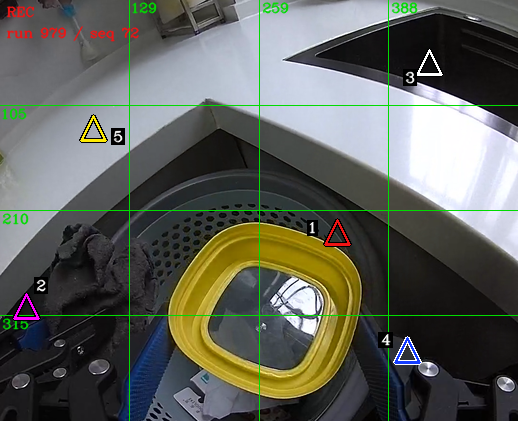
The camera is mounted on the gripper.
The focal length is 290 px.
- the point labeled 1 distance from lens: 21.6 cm
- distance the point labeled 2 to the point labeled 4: 33.7 cm
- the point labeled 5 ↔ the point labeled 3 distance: 54.6 cm
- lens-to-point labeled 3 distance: 40.6 cm
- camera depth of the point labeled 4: 7.7 cm
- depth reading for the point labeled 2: 22.4 cm
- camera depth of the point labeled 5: 32.8 cm
